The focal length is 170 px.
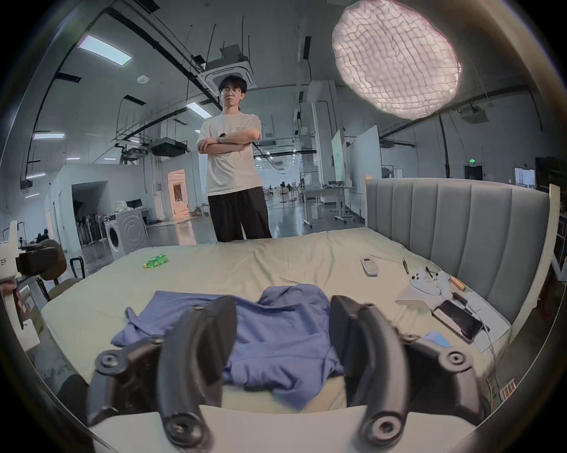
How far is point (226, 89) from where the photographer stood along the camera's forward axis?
84.9 cm

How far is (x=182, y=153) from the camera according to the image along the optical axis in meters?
6.364

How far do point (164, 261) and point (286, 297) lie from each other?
0.826 meters

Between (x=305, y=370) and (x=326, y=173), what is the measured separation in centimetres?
605.7

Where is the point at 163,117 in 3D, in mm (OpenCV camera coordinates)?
(-3900, -3558, 3738)

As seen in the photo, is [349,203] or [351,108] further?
[351,108]

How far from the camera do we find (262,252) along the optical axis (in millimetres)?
921

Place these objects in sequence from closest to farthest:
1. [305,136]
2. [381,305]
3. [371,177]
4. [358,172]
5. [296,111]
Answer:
[381,305] → [371,177] → [358,172] → [296,111] → [305,136]

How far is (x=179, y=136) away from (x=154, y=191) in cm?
271.4

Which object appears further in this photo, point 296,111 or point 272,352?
point 296,111

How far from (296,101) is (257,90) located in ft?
5.205

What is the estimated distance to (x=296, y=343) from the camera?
31.5cm

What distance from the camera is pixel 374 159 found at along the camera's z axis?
2.468m

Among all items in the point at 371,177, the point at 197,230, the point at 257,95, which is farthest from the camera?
the point at 257,95

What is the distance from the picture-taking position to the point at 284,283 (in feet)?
1.936

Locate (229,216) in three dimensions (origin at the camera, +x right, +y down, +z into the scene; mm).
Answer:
(-359, -68, 1066)

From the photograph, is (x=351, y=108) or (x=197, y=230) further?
(x=351, y=108)

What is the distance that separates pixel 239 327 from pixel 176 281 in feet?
1.464

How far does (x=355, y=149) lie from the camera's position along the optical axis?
3.357 meters

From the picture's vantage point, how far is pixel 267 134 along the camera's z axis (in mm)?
6648

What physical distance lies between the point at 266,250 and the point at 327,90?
23.090 feet

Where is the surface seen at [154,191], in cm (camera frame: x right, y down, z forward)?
(-591.1, -161.5, 612.9)

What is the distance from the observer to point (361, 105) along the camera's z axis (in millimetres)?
5450
